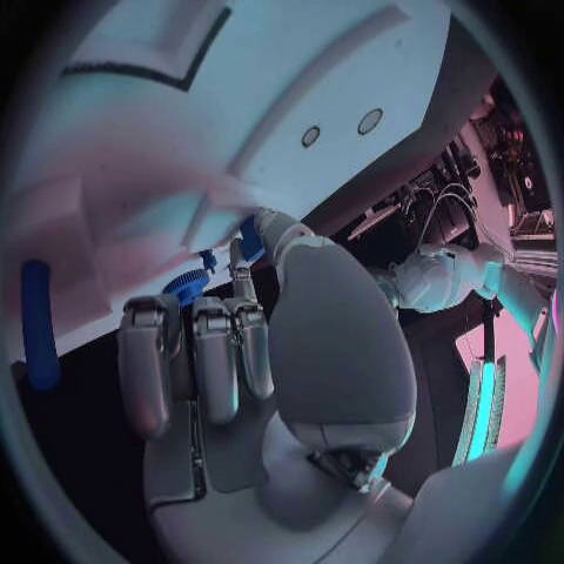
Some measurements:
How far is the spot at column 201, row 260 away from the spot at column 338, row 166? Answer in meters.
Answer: 0.160 meters or so.
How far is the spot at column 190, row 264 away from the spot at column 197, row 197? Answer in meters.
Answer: 0.087 meters or so.
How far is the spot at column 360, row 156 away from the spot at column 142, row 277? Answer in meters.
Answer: 0.226 meters or so.
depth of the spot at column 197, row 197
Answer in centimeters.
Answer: Estimated at 8.3 centimeters.
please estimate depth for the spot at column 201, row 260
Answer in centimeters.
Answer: It's 16.1 centimeters away.
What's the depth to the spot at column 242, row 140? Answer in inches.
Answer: Close to 2.6 inches.
